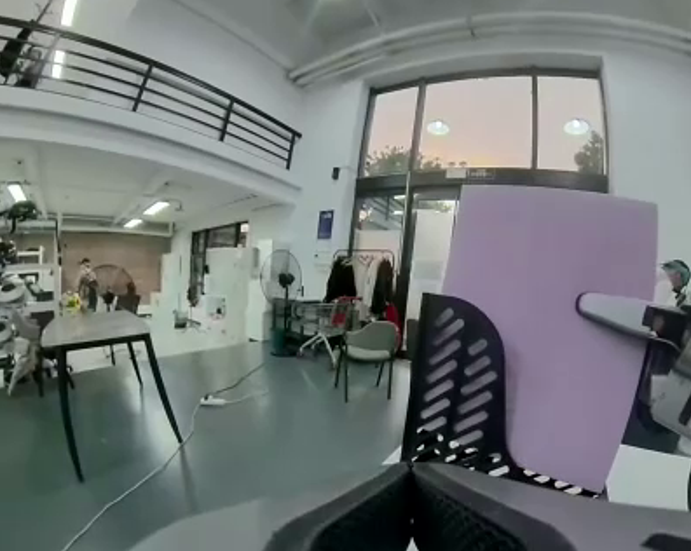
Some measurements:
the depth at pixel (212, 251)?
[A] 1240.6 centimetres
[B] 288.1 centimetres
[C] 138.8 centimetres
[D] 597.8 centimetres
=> [D] 597.8 centimetres
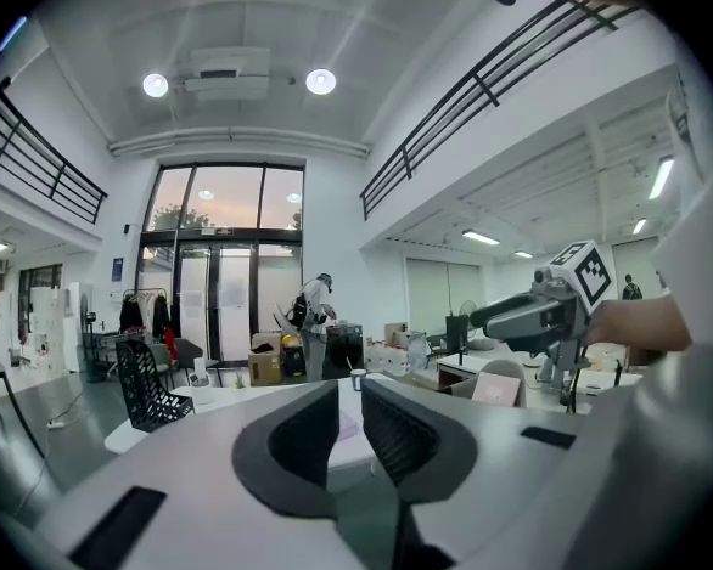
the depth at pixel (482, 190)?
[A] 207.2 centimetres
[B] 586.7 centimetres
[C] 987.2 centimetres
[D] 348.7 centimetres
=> [A] 207.2 centimetres
